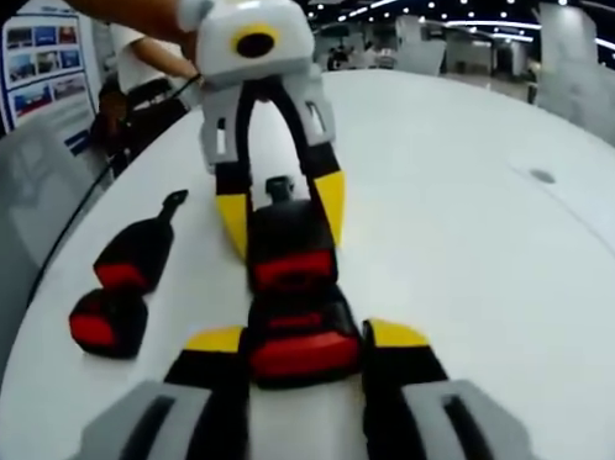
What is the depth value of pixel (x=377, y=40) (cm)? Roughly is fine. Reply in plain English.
Pixel (x=377, y=40) appears at a camera distance of 458 cm.

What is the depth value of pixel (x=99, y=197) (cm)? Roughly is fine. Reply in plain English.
Pixel (x=99, y=197) appears at a camera distance of 32 cm.

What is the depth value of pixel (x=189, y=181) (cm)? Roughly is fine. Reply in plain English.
Pixel (x=189, y=181) appears at a camera distance of 30 cm.

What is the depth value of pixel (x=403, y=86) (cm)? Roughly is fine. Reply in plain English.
Pixel (x=403, y=86) appears at a camera distance of 73 cm.

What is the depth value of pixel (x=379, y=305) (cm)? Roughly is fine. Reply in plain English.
Pixel (x=379, y=305) appears at a camera distance of 14 cm.

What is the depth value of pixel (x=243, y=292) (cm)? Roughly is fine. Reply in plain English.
Pixel (x=243, y=292) appears at a camera distance of 16 cm.

